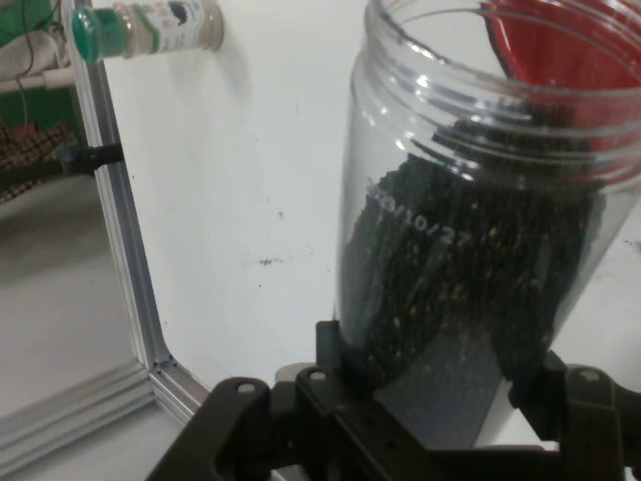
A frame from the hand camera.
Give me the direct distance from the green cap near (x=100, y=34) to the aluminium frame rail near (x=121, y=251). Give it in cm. 59.1 cm.
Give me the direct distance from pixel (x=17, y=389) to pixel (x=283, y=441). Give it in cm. 117.8 cm.
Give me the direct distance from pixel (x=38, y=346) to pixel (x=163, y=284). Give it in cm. 69.9 cm.
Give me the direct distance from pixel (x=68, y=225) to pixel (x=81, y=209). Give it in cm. 14.2 cm.
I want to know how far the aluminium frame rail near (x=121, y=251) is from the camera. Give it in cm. 95.6 cm.
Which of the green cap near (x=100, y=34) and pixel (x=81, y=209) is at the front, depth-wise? The green cap near (x=100, y=34).
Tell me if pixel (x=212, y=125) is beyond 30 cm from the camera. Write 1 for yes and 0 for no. 1
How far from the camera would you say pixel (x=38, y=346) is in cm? 128.4 cm.
